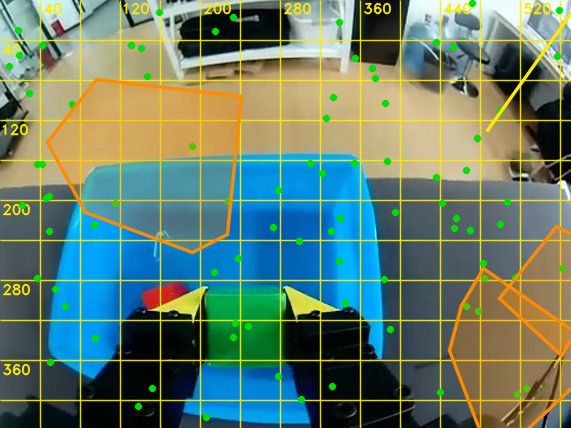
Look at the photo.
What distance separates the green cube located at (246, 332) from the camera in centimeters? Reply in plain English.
Somewhere near 9.3 cm.
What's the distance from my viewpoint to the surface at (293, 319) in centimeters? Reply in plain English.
Somewhere near 8.8 cm.
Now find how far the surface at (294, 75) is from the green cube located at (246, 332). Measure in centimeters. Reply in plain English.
I get 158.8 cm.
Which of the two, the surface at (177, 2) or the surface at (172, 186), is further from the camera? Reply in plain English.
The surface at (177, 2) is further.
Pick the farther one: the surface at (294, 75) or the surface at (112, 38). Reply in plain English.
The surface at (112, 38), by depth.
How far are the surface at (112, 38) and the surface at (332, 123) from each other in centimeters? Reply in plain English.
Close to 300.4 cm.
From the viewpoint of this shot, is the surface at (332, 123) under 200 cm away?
yep
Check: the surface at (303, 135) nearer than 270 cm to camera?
yep
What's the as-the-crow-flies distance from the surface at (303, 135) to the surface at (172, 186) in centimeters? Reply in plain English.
Around 106.7 cm.
